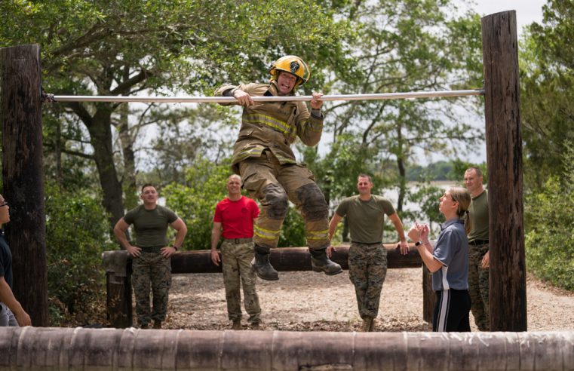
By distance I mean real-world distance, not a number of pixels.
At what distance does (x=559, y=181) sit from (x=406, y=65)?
6098 millimetres

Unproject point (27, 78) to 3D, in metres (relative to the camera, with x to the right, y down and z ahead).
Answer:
(-1.75, -0.73, 5.37)

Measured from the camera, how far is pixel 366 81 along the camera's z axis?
1808cm

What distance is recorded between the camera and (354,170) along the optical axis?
56.1ft

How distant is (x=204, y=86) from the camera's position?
10.2m

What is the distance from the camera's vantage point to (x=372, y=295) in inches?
325

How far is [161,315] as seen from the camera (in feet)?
28.4

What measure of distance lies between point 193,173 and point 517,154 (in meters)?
10.0

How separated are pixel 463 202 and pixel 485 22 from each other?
123 cm

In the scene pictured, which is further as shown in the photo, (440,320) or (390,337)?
(440,320)

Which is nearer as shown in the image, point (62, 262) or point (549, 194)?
point (62, 262)

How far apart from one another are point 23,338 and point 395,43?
1493 cm

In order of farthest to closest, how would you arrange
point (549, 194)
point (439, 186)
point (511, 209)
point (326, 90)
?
point (439, 186) > point (326, 90) > point (549, 194) > point (511, 209)

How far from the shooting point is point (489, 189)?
16.7 ft

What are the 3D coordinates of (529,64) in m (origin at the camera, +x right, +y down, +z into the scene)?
(5.49, -2.74, 17.98)

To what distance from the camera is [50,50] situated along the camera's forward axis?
9.11m

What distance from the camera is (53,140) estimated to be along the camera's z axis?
14.9 m

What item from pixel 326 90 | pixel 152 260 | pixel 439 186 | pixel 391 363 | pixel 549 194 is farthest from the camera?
pixel 439 186

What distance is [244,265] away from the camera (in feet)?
27.8

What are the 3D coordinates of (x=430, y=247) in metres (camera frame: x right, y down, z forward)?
(1.02, 0.44, 5.67)

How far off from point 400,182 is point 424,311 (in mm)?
9740

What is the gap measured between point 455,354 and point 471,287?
3.33 metres

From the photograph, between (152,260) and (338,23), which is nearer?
(152,260)
